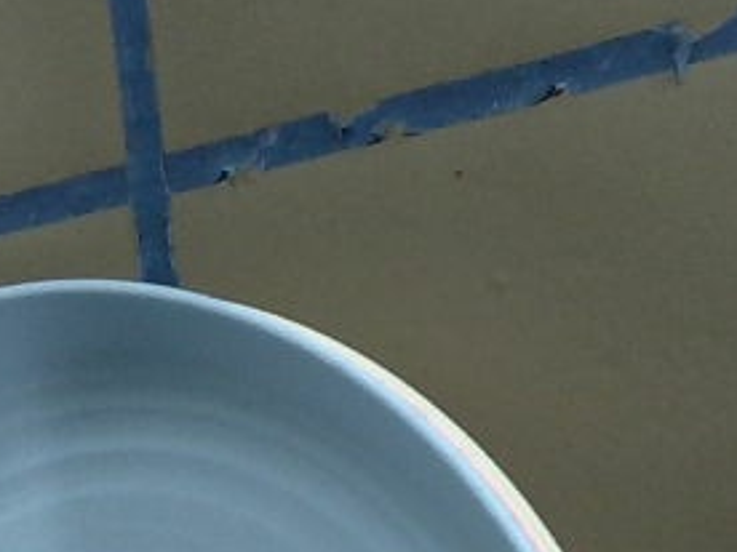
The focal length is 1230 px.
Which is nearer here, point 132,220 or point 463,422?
point 463,422

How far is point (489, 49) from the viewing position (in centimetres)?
27.0

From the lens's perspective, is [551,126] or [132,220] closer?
[551,126]

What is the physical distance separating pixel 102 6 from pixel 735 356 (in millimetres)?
173

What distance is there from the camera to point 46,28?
0.31 meters

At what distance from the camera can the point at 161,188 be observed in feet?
0.96

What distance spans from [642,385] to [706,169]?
4.6cm

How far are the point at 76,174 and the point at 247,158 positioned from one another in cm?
4.5

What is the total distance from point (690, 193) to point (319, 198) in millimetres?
82

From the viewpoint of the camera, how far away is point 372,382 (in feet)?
0.78

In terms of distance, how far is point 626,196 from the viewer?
25.4 cm

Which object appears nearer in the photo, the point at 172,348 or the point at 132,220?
the point at 172,348

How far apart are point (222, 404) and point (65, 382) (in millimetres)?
36

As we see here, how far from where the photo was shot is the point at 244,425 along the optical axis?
0.26m

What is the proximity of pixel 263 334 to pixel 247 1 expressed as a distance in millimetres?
91

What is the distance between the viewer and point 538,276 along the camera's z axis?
0.26m

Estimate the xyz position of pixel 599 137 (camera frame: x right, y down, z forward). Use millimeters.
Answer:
(48, -29, 258)

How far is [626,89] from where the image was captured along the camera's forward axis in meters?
0.26

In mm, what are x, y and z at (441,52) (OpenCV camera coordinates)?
(16, -49, 274)

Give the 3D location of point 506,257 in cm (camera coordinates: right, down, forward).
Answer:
(2.9, -0.4, 26.1)

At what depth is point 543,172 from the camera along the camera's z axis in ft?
0.86
